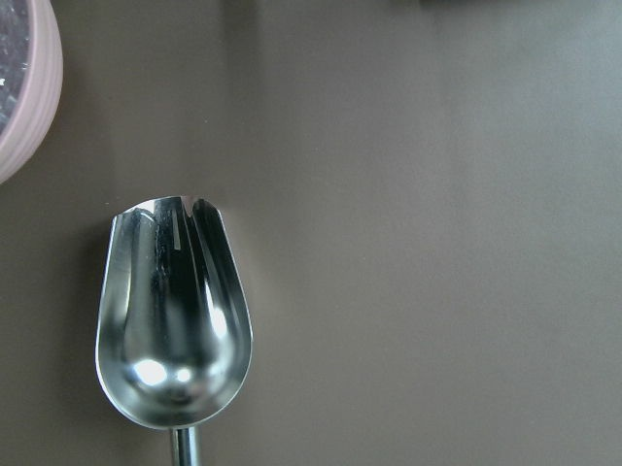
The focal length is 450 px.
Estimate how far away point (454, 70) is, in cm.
32.5
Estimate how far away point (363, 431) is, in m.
0.33
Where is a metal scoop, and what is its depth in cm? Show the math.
Position in the image: (173, 345)
Edges: (165, 428), (188, 197)
Apparent size = √((188 - 165)² + (428 - 197)²) = 232 px
Real size ≈ 15.2 cm
Depth = focal length · real size / apparent size = 450 · 15.2 / 232 = 29.5 cm
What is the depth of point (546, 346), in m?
0.34
